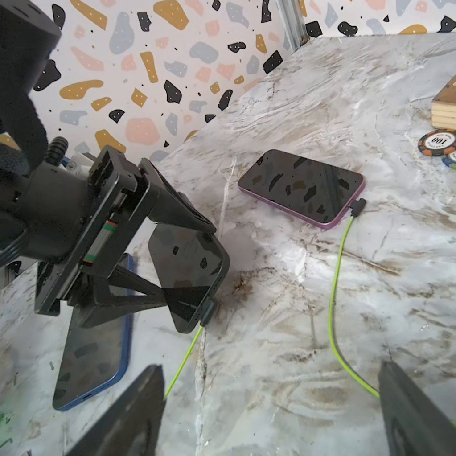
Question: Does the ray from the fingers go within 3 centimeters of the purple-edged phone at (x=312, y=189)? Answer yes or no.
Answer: No

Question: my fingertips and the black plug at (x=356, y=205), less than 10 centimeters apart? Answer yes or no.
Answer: No

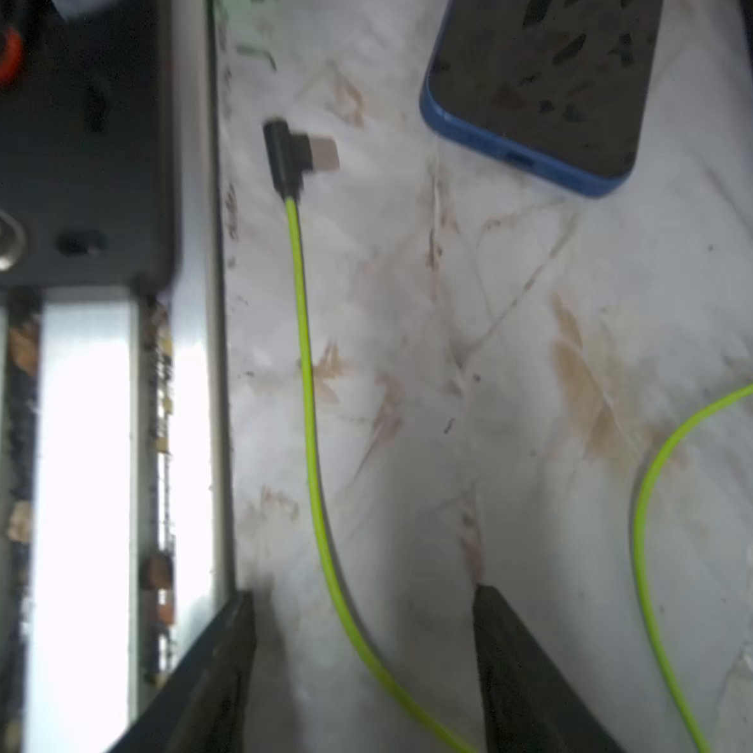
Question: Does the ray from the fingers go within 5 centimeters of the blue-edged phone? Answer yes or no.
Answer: No

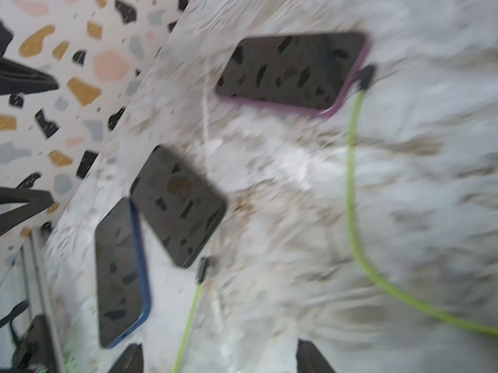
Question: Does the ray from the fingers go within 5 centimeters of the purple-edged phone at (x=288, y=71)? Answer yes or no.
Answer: No

